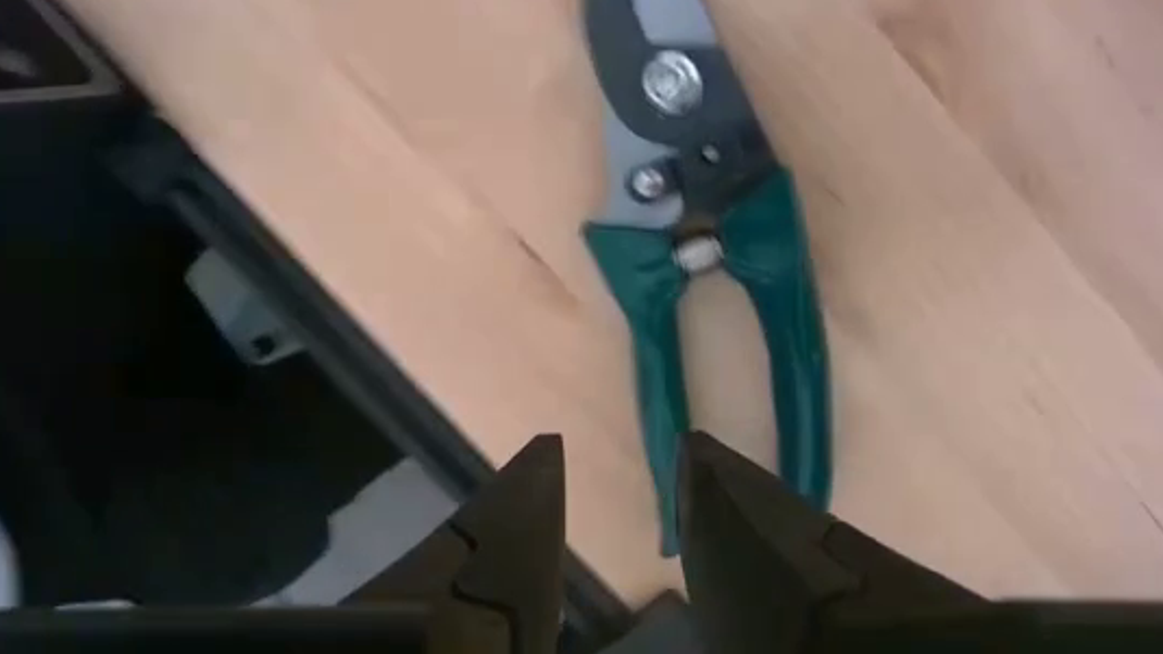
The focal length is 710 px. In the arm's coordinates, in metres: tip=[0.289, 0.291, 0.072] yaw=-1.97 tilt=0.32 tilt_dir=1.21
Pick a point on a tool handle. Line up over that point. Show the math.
Tool handle: at (768, 263)
Spot straight below the gripper: (698, 302)
Error right in the picture ≈ 0.017 m
Error up in the picture ≈ 0.014 m
Picture right, in the arm's axes = (cos(yaw), sin(yaw)) = (cos(-1.97), sin(-1.97)) = (-0.389, -0.921)
Picture up, in the arm's axes = (-sin(yaw), cos(yaw)) = (0.921, -0.389)
Move = error right · picture right + error up · picture up = 0.017 · (-0.389, -0.921) + 0.014 · (0.921, -0.389) = (0.006, -0.021) m
Target = tip + move = (0.289, 0.291) + (0.006, -0.021) = (0.295, 0.270) m
Length of the move = √(0.006² + (-0.021)²) = 0.022 m
Lined up to begin with (within 0.02 m)? 0.022 ≥ 0.02, so no
